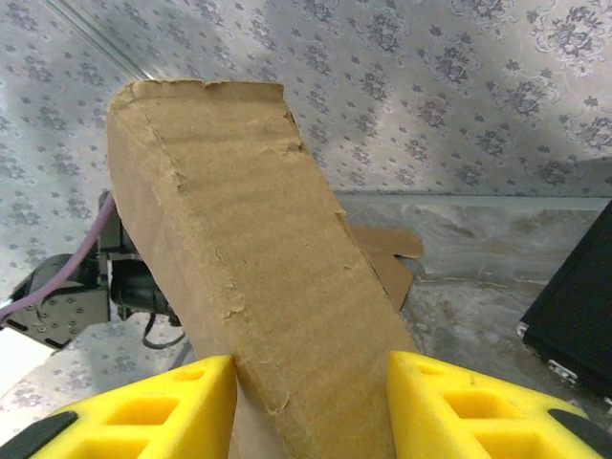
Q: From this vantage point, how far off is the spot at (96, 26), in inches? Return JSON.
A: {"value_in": 27.8}
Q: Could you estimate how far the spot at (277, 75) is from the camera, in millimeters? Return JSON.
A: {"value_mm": 584}
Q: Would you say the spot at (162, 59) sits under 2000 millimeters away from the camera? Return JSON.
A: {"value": true}
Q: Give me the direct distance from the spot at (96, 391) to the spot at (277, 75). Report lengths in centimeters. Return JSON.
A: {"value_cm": 73.5}
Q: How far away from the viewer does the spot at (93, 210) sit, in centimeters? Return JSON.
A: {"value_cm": 75.1}
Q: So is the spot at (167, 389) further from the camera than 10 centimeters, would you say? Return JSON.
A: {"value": false}
